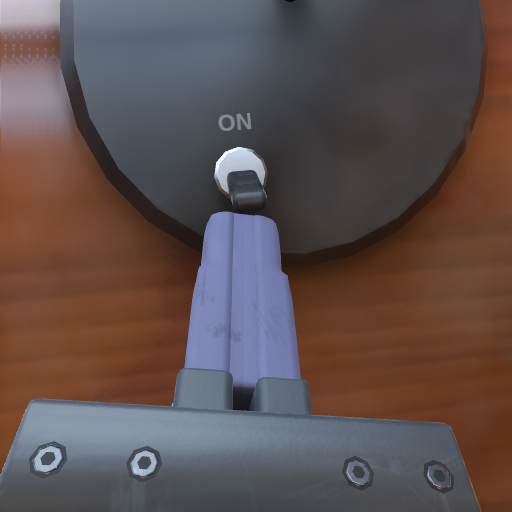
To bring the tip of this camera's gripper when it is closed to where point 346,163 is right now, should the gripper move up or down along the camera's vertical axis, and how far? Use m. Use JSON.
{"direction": "up", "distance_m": 0.026}

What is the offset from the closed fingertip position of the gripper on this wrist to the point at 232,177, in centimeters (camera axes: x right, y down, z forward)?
(-0.3, -1.8, 0.6)

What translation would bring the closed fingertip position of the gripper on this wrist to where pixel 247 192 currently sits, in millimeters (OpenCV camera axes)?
(2, -12, -6)

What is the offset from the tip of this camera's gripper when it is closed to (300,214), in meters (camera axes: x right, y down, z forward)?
(0.020, -0.008, 0.020)

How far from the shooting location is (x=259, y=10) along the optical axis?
14.1cm

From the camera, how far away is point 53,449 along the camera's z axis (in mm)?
60

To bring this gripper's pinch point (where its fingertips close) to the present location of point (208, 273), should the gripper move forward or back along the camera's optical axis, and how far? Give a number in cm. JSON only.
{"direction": "back", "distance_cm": 2.6}

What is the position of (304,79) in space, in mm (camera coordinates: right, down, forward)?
(16, -59, 145)

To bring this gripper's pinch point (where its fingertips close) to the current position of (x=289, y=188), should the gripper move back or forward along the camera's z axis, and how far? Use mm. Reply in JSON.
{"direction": "forward", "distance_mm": 19}

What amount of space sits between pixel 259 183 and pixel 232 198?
0.011 meters

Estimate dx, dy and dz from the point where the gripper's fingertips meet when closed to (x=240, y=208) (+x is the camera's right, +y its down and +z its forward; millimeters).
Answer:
(0, -7, -6)

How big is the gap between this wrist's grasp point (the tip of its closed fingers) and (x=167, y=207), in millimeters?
31

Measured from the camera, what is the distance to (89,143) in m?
0.144

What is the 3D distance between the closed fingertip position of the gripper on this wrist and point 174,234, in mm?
32

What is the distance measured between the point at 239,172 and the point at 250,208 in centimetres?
2.0

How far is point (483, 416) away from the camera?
20.0cm

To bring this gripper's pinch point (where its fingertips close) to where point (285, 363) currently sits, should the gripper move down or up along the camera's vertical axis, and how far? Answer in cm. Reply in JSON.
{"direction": "down", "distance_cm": 2.8}

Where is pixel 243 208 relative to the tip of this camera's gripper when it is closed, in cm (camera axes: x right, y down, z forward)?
(0.1, -0.7, -0.6)

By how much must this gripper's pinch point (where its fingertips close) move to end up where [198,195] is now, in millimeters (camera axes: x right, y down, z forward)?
(-15, -14, 15)
